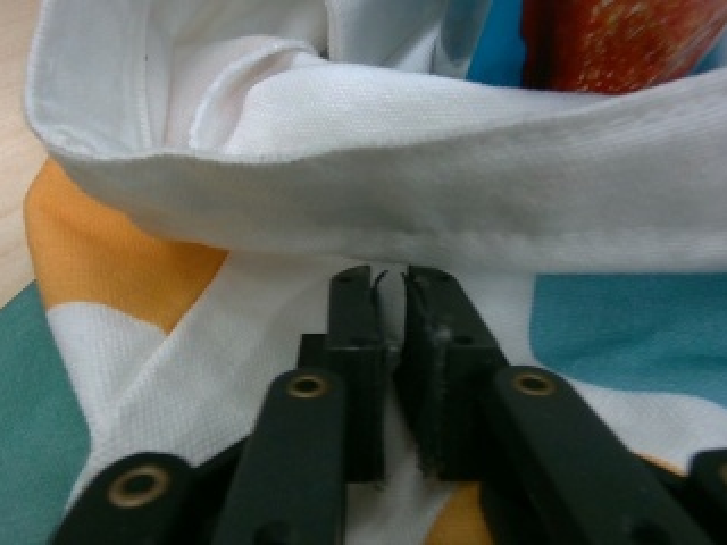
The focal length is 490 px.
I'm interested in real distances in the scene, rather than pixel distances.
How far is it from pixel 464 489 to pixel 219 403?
0.045 m

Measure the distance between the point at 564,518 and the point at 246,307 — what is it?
2.76 inches

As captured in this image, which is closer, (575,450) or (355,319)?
(575,450)

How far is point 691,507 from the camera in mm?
58

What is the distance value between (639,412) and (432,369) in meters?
0.041

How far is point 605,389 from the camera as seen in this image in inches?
3.57

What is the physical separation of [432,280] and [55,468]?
8.1cm

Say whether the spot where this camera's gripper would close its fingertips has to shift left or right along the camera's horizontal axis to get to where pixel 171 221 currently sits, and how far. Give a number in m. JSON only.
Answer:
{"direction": "left", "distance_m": 0.043}

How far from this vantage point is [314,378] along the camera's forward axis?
71 millimetres

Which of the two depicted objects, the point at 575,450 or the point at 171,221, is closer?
the point at 575,450

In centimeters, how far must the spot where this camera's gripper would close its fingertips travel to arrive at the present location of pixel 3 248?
11.5

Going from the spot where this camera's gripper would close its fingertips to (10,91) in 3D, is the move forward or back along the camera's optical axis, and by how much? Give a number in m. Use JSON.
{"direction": "forward", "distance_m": 0.062}

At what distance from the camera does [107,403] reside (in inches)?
3.33

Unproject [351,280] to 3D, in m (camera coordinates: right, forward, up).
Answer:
(-0.002, 0.096, -0.002)

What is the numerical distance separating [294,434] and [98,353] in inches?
1.97

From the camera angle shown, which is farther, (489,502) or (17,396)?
(17,396)

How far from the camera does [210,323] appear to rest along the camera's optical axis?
0.321ft

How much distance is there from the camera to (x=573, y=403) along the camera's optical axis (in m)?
0.066

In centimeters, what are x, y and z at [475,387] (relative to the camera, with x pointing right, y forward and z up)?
(1.7, 7.6, -1.8)

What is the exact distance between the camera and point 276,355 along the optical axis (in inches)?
3.73

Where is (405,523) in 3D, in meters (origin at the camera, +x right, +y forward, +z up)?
(0.007, 0.079, -0.040)

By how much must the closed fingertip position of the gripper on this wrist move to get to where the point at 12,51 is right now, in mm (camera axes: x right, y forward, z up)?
(-144, 74, 94)

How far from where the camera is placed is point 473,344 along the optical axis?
7.6 centimetres

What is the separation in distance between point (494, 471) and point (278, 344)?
0.045 metres

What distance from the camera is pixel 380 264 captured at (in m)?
0.103
